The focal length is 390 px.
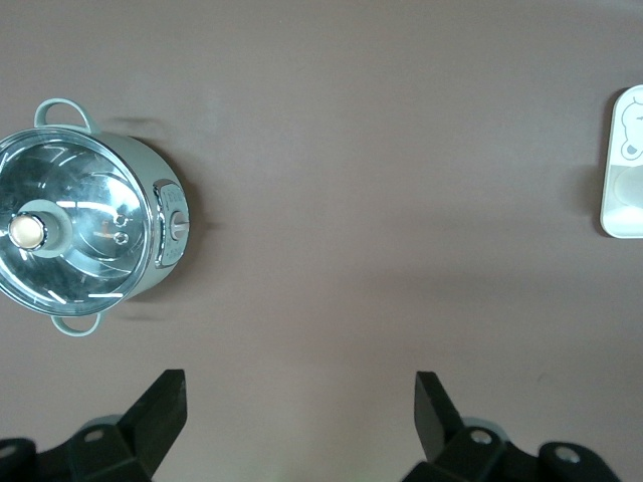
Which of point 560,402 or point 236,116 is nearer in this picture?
point 236,116

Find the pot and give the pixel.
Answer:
(78, 223)

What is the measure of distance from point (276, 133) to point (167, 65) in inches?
7.49

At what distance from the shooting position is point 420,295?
0.622 metres

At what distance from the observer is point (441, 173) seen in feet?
1.934

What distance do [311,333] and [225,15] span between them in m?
0.502

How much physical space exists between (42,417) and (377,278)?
2.084 ft

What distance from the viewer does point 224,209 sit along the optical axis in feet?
2.002

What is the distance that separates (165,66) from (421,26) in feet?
1.251

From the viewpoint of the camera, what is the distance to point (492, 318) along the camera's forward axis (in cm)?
62.4

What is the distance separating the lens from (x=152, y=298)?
0.638 meters

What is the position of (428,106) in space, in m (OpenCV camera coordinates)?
(0.154, -0.205, 0.574)

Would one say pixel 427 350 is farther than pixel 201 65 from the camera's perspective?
Yes

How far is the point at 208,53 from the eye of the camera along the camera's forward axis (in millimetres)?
572

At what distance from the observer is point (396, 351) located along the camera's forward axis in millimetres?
639

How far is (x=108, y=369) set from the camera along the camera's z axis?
66.2 cm

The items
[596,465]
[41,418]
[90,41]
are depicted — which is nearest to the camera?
[596,465]

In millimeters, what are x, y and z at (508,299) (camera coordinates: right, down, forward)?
(294, 87, 618)
